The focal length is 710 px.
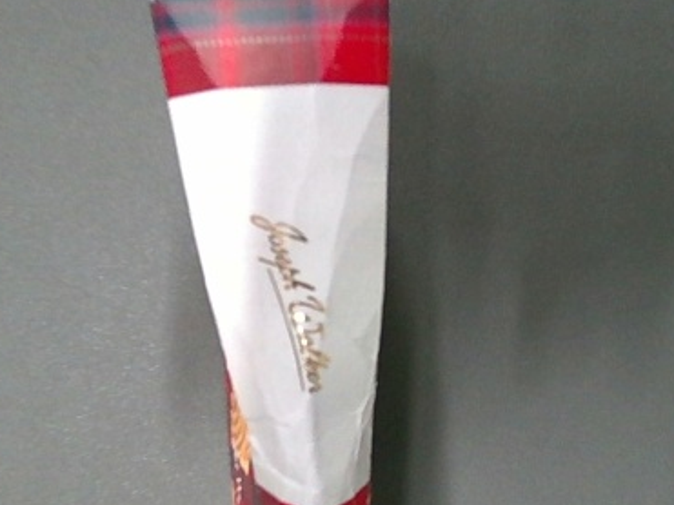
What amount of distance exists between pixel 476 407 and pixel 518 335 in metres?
0.028

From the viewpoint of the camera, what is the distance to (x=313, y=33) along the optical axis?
11.7 centimetres

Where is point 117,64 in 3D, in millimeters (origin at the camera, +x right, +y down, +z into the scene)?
(-66, -56, 220)

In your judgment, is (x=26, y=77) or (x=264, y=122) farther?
(x=26, y=77)

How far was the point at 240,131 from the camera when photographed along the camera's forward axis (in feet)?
0.383

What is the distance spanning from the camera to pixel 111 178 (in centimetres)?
22.3

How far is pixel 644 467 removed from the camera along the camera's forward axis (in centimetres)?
24.0

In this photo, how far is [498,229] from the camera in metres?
0.230

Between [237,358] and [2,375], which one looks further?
[2,375]

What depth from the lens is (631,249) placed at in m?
0.233

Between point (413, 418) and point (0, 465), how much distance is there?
13.8cm

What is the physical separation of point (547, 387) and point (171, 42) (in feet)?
0.565

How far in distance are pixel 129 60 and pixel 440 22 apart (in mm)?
95

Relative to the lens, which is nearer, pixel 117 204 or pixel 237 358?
pixel 237 358

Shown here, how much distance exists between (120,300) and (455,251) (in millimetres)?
109

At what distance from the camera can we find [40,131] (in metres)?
0.220

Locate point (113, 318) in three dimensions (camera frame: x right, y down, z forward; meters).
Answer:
(-0.071, 0.022, 0.227)

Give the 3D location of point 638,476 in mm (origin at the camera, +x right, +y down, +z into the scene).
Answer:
(107, 80, 241)

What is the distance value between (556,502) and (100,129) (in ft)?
0.644

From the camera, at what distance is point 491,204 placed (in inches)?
9.02

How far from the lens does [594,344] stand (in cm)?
23.5
